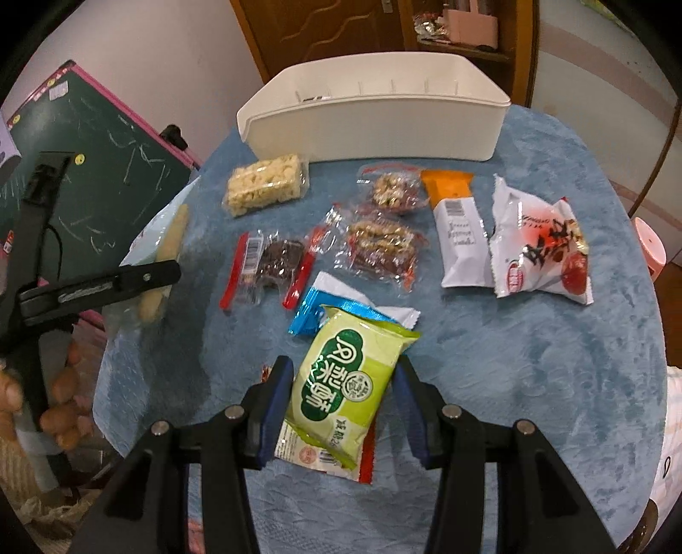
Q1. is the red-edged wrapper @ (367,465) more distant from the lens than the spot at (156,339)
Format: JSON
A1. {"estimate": false}

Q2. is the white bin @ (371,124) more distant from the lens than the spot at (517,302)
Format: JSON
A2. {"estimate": true}

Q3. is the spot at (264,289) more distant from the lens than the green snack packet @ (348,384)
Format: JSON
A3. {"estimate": true}

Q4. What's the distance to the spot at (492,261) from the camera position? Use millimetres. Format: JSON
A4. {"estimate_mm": 155}

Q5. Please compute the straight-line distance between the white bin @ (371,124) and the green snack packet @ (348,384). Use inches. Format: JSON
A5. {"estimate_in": 9.8}

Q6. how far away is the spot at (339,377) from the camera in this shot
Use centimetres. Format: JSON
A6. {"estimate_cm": 10.9}

